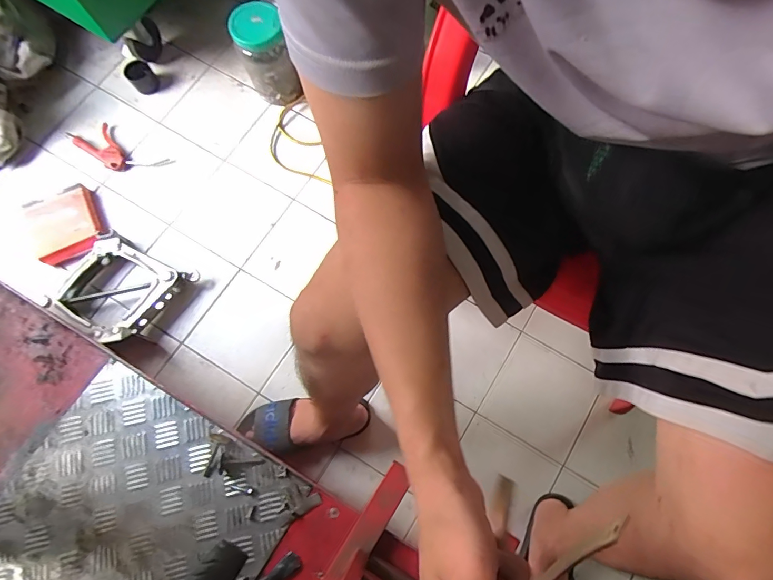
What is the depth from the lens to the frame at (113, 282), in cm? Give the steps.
Opposite edges: (156, 258), (91, 340)
Real size across the line of sight ≈ 22.0 cm
Size in pixels = sqrt((156 - 91)^2 + (340 - 258)^2) = 105 px
Focal length ≈ 420 px
Depth = focal length * real size / size in pixels = 420 * 22.0 / 105 = 88.0 cm
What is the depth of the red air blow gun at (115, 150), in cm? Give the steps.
Opposite edges: (68, 135), (175, 161)
Real size across the line of sight ≈ 25.7 cm
Size in pixels = sqrt((175 - 68)^2 + (161 - 135)^2) = 110 px
Depth = focal length * real size / size in pixels = 420 * 25.7 / 110 = 98.1 cm
